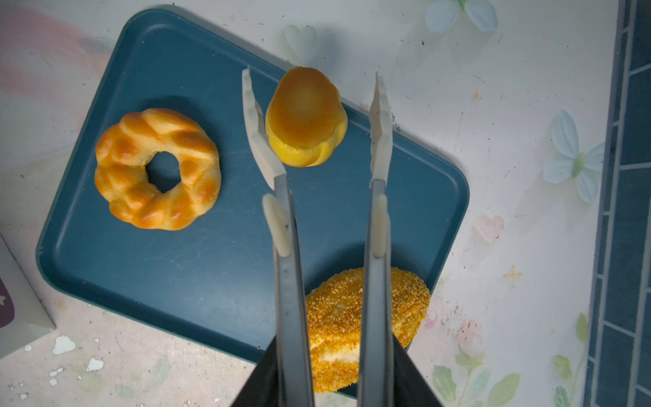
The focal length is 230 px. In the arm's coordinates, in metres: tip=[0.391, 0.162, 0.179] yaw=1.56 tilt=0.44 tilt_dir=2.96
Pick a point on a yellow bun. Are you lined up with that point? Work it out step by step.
Yellow bun: pixel (306, 113)
Spot straight below the gripper: (316, 257)
Error right in the image ≈ -0.009 m
Error up in the image ≈ 0.122 m
Image right, in the arm's axes = (cos(yaw), sin(yaw)) = (cos(1.56), sin(1.56)) = (0.011, 1.000)
Image up, in the arm's axes = (-sin(yaw), cos(yaw)) = (-1.000, 0.011)
Move = error right * image right + error up * image up = -0.009 * (0.011, 1.000) + 0.122 * (-1.000, 0.011) = (-0.122, -0.008) m
Goal = tip + move = (0.391, 0.162) + (-0.122, -0.008) = (0.269, 0.154) m
Length of the move = sqrt((-0.122)^2 + (-0.008)^2) = 0.122 m
Lined up (within 0.02 m)? 0.122 >= 0.02, so no
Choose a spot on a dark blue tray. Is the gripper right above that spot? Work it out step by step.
Dark blue tray: pixel (188, 280)
Spot straight below the gripper: (316, 257)
Error right in the image ≈ -0.133 m
Error up in the image ≈ -0.018 m
Image right, in the arm's axes = (cos(yaw), sin(yaw)) = (cos(1.56), sin(1.56)) = (0.011, 1.000)
Image up, in the arm's axes = (-sin(yaw), cos(yaw)) = (-1.000, 0.011)
Move = error right * image right + error up * image up = -0.133 * (0.011, 1.000) + (-0.018) * (-1.000, 0.011) = (0.017, -0.133) m
Goal = tip + move = (0.391, 0.162) + (0.017, -0.133) = (0.408, 0.029) m
Length of the move = sqrt(0.017^2 + (-0.133)^2) = 0.134 m
Lined up (within 0.02 m)? 0.134 >= 0.02, so no
